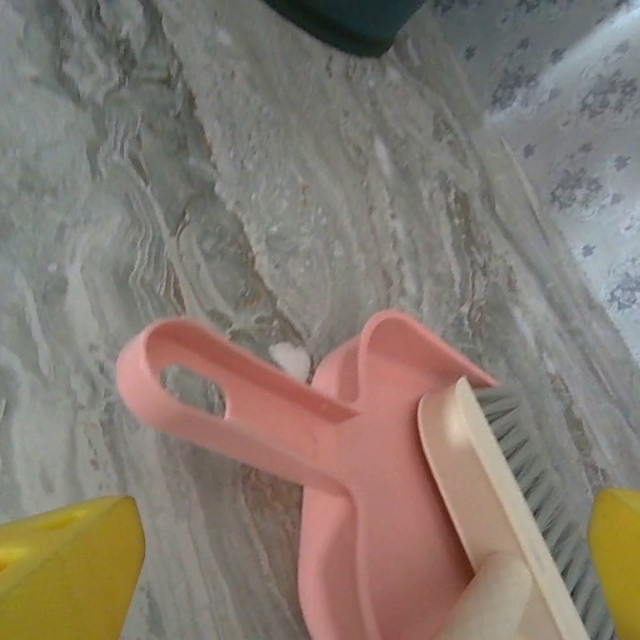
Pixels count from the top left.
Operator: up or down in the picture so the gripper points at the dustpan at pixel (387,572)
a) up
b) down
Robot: b) down
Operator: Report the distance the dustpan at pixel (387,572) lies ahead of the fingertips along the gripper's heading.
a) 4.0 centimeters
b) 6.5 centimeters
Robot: b) 6.5 centimeters
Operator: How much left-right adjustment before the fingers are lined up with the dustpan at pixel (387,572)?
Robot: right: 0.9 centimeters
